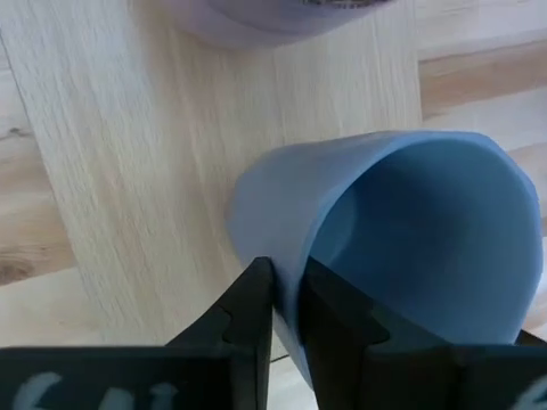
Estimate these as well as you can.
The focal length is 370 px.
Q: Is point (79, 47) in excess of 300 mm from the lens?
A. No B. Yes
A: A
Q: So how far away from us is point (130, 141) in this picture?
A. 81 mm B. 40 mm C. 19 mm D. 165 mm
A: D
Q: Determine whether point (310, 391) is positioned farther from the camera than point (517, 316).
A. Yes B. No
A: A
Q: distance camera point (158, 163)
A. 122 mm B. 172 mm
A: B
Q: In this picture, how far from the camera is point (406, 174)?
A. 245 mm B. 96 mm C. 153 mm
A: C
